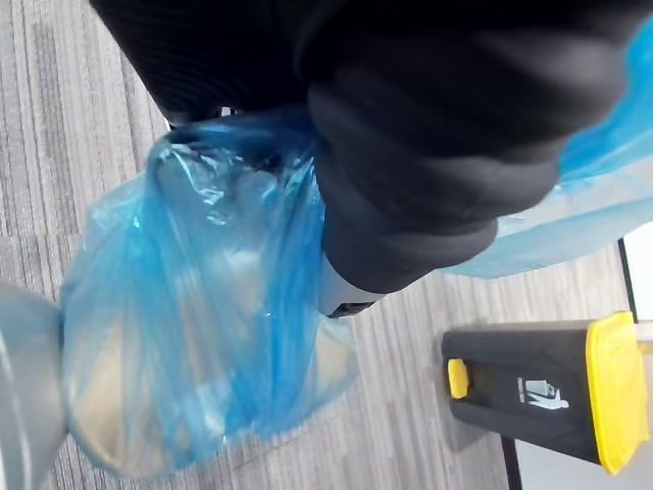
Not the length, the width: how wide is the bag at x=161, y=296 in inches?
3.7 inches
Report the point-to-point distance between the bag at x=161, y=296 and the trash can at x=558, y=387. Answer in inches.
37.8 inches
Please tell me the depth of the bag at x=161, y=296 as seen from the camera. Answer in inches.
4.3 inches
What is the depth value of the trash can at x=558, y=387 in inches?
30.4 inches
